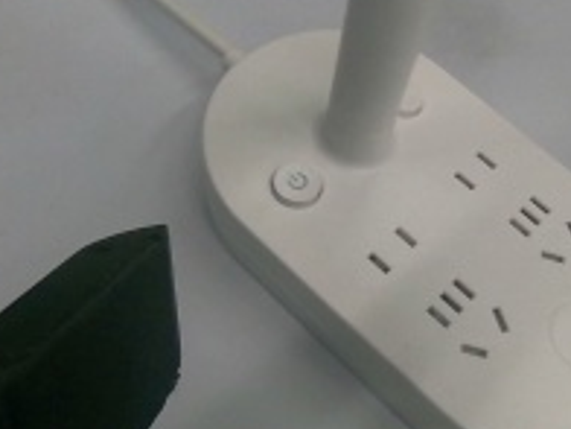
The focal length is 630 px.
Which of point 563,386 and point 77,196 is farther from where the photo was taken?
point 77,196

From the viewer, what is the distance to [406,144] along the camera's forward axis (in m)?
0.21

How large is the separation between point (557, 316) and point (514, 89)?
0.12 m

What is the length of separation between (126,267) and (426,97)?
163mm

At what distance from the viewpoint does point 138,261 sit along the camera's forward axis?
8.7 centimetres

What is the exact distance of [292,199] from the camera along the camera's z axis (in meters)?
0.20

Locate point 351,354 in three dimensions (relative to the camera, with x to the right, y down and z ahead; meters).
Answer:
(0.021, 0.043, 0.195)

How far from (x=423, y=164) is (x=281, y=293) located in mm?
63

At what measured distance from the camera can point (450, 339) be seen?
7.14 inches

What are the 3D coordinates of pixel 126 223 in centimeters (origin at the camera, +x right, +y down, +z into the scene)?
(-5.3, 0.3, 22.6)

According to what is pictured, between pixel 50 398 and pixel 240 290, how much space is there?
0.15 metres

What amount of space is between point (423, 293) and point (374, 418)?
0.04 metres

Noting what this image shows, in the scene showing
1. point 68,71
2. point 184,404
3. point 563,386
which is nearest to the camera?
point 563,386

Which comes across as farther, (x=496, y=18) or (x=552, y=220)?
(x=496, y=18)

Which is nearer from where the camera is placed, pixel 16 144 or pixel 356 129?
pixel 356 129

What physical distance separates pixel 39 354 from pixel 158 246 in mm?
26

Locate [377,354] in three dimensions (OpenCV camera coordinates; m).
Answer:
(0.027, 0.040, 0.181)

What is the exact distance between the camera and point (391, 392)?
190mm

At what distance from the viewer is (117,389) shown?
0.270ft

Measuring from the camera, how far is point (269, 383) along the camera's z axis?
0.20 metres

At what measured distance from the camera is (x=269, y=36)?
0.27m

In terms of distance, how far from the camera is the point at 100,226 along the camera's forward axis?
0.23 m

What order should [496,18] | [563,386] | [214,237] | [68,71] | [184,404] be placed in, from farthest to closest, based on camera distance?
[496,18], [68,71], [214,237], [184,404], [563,386]
